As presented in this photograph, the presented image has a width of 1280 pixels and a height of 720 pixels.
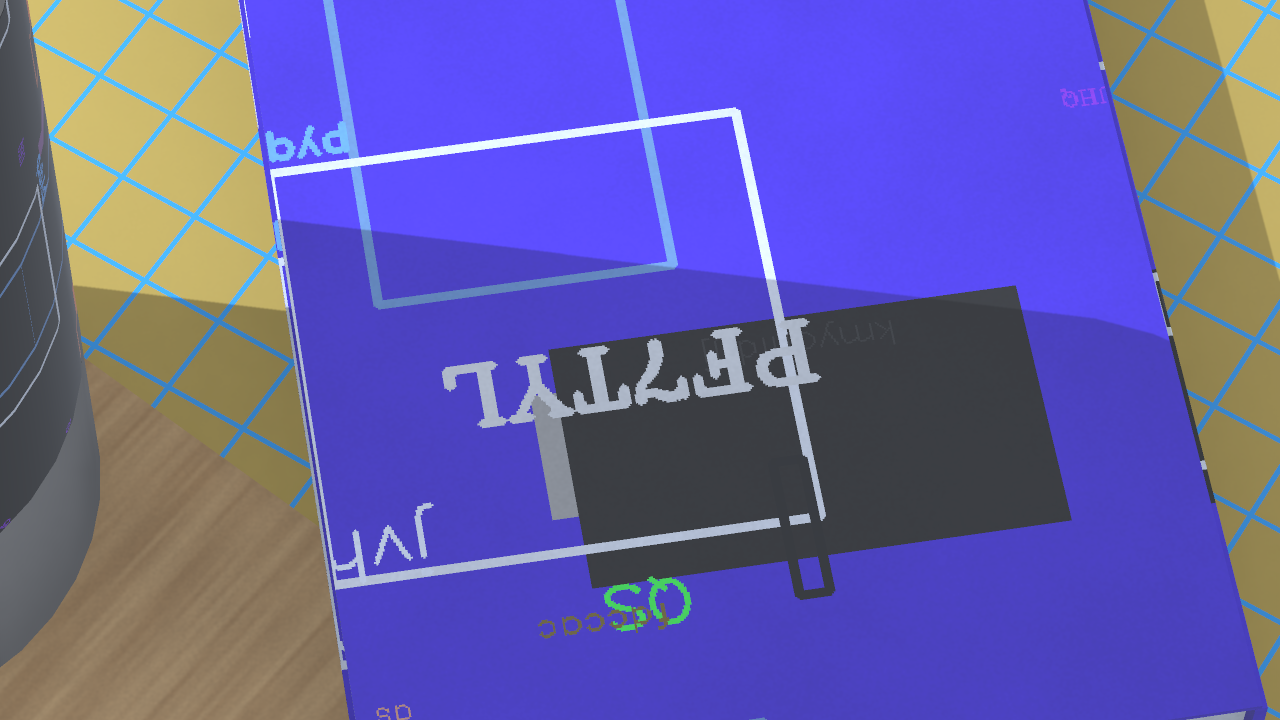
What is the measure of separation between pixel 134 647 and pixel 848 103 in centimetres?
14.7

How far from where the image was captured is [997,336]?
811 mm

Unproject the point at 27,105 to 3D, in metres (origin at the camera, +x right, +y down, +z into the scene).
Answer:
(-0.087, -0.036, 0.716)

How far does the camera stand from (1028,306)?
0.814 meters

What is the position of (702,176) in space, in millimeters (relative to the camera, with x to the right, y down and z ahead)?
(10, -30, 825)

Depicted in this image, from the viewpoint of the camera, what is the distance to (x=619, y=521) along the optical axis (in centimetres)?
79.3

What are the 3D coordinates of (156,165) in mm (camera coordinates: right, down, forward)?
(-82, -33, 859)

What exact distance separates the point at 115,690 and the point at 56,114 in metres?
0.111

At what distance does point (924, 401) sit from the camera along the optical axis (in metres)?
0.805

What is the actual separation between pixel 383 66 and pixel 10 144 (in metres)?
0.135

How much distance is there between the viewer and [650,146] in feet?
2.717

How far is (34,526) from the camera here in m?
0.789

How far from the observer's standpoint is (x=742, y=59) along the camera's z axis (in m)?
0.837

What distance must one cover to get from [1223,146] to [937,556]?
11.3cm

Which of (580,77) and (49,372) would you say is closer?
(49,372)

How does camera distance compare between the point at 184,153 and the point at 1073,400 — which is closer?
the point at 1073,400

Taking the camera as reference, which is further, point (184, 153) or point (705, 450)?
point (184, 153)

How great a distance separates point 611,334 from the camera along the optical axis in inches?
31.89

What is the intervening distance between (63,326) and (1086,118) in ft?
0.581

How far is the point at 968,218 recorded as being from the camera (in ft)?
2.697

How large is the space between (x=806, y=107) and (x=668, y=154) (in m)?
0.025
